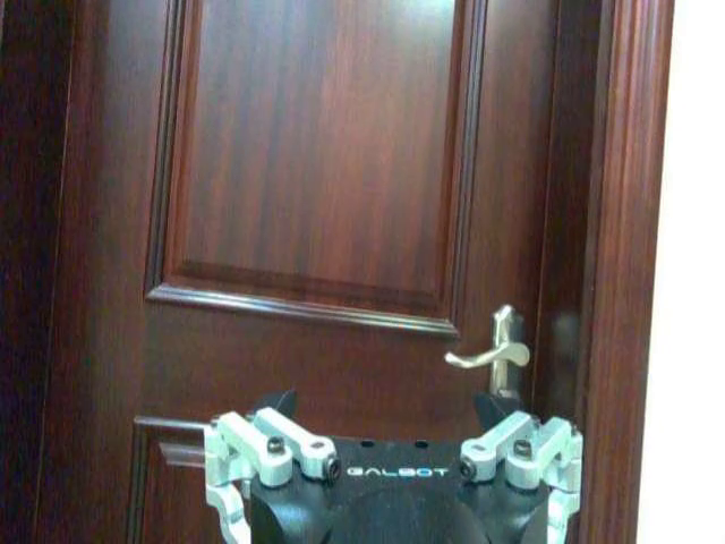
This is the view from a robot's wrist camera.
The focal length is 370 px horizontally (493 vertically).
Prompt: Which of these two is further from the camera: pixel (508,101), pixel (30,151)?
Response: pixel (508,101)

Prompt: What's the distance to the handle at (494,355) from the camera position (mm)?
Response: about 499 mm

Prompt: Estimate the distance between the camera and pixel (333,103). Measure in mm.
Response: about 526 mm

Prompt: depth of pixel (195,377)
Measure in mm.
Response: about 502 mm

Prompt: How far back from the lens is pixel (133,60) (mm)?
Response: about 501 mm

